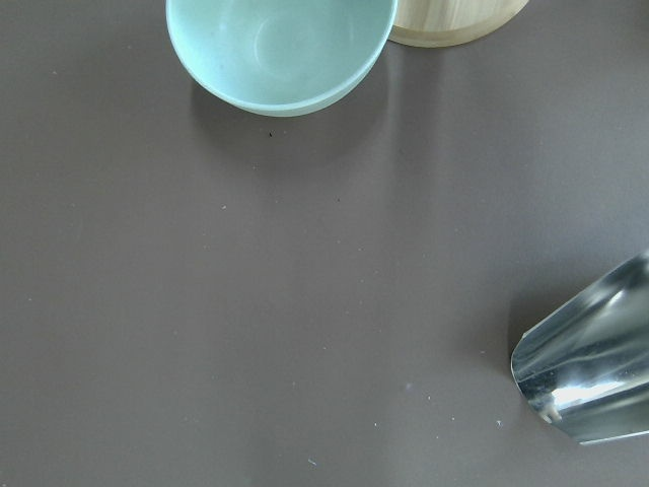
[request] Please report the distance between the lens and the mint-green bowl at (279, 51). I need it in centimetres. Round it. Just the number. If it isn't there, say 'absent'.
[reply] 32
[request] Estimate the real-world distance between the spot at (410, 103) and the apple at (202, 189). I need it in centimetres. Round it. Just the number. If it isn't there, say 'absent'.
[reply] absent
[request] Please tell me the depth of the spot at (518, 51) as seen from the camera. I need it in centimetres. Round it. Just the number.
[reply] 30
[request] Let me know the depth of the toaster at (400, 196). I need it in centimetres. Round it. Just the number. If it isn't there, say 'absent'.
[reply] absent
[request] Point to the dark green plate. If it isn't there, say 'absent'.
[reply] absent
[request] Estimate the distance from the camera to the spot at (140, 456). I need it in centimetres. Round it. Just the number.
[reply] 31
